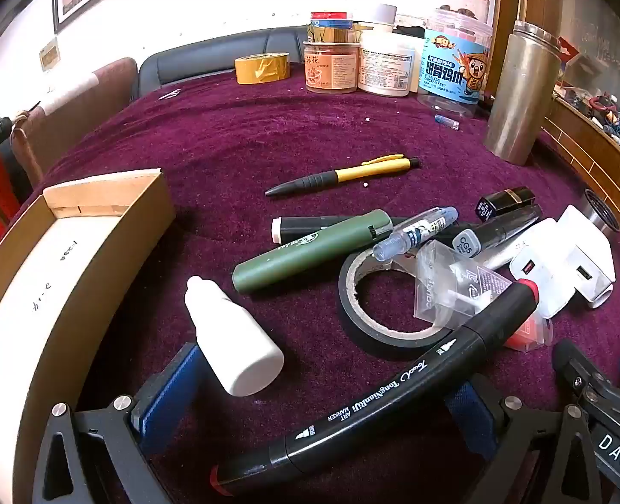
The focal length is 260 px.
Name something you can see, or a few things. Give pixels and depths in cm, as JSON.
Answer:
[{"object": "open cardboard box", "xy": [142, 220], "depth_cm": 13.2}, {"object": "purple cloth", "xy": [228, 143], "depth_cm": 23.7}]

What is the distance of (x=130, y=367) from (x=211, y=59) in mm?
1473

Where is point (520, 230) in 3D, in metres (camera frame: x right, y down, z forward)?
(0.140, -0.017, 0.135)

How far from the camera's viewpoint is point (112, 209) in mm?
164

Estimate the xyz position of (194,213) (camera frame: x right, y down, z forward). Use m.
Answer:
(-0.081, -0.028, 0.172)

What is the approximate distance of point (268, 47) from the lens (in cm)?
100.9

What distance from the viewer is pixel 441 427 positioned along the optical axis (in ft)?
0.27

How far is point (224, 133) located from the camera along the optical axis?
0.836 feet

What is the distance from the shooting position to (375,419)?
6.9 centimetres

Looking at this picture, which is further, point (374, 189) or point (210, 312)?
point (374, 189)

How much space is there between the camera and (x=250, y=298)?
0.13 metres

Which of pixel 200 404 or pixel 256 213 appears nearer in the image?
pixel 200 404

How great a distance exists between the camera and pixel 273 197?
179mm

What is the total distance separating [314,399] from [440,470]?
6.5 centimetres

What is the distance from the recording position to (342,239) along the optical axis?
0.12 metres

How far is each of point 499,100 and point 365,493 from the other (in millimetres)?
351

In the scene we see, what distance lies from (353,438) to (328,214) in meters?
0.13

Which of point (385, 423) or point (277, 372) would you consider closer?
point (385, 423)
